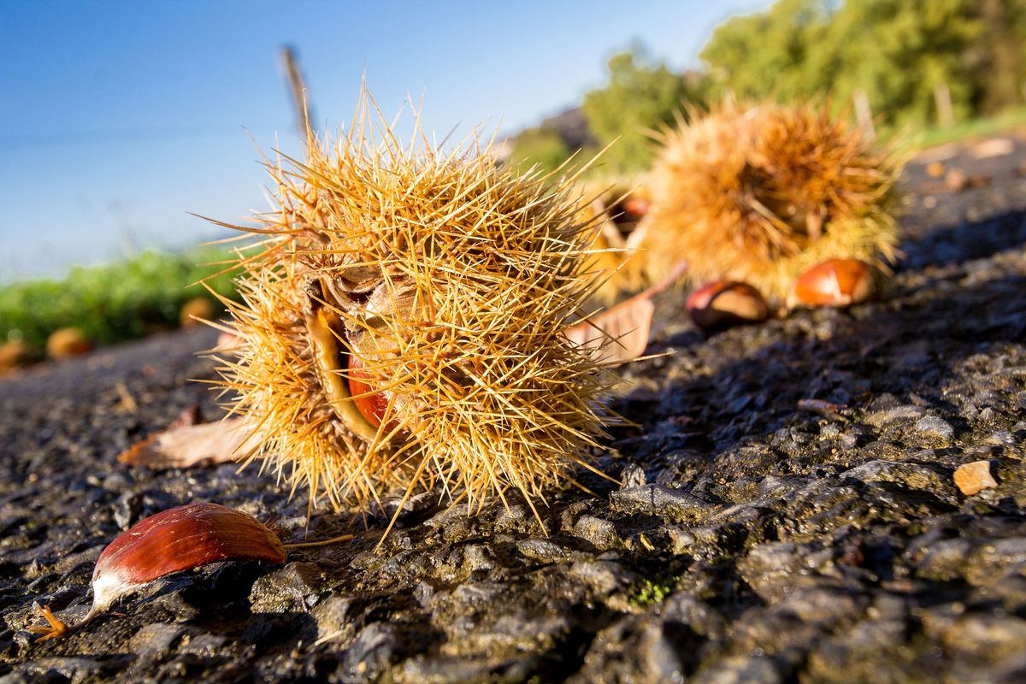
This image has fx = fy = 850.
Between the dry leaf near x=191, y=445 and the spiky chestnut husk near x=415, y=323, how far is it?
9 cm

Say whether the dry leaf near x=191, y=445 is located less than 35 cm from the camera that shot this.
Yes

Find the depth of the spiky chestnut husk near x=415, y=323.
13 cm

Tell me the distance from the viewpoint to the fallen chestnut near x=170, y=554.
13 cm

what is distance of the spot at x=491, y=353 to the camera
13 cm

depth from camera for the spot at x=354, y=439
14 cm

